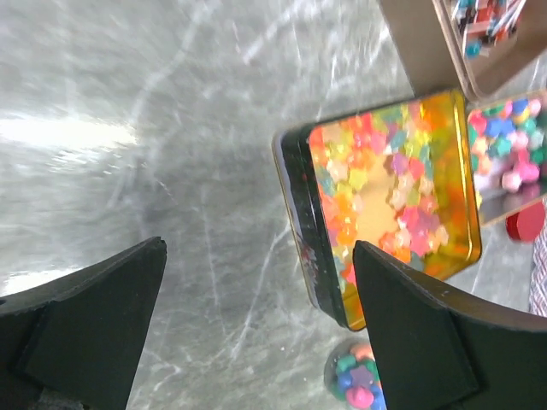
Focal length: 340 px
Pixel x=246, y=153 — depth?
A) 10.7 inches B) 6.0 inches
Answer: A)
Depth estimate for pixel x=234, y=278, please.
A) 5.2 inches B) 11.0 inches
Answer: B)
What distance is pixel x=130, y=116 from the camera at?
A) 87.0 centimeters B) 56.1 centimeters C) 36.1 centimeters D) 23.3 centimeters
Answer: D)
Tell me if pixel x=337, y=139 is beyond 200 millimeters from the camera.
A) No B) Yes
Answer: B)
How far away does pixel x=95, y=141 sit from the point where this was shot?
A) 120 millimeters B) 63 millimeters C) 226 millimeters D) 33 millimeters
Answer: C)
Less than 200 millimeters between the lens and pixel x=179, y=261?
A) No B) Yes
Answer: A)
